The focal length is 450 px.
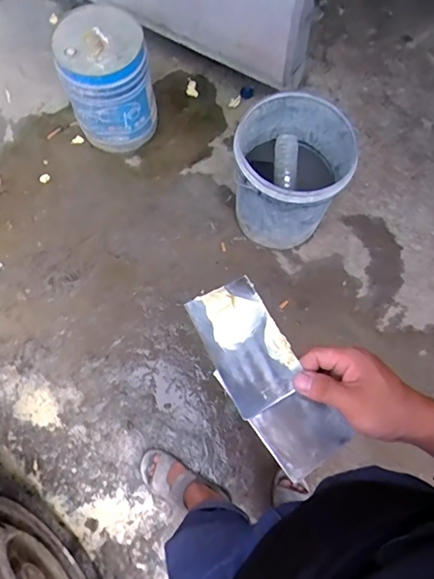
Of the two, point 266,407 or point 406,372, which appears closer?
point 266,407

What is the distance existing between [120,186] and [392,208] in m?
0.966

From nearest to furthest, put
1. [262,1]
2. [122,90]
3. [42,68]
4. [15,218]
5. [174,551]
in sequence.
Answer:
1. [174,551]
2. [262,1]
3. [122,90]
4. [15,218]
5. [42,68]

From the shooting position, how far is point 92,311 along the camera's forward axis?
4.607 ft

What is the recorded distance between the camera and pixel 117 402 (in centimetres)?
130.2

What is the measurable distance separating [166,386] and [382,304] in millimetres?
727

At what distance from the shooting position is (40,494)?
48.00 inches

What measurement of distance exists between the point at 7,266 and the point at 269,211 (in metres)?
0.859

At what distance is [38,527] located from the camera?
1.051 meters

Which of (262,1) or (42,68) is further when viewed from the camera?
(42,68)

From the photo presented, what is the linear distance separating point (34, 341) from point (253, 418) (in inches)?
43.50

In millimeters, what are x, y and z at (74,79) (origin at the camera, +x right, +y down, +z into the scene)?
(-411, -604, 1305)

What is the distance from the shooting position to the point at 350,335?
132.1cm

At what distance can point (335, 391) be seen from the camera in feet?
1.315

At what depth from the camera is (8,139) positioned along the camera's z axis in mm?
1617

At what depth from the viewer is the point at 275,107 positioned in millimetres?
1261

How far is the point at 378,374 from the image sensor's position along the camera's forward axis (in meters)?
0.396

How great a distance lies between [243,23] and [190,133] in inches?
17.29

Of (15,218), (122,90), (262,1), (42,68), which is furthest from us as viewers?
(42,68)

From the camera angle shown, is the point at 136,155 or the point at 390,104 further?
the point at 390,104

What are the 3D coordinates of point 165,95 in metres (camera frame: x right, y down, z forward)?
(-0.194, -0.722, 1.689)

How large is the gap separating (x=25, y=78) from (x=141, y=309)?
3.304 ft

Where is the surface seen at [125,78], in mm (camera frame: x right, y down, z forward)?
(-269, -618, 1326)
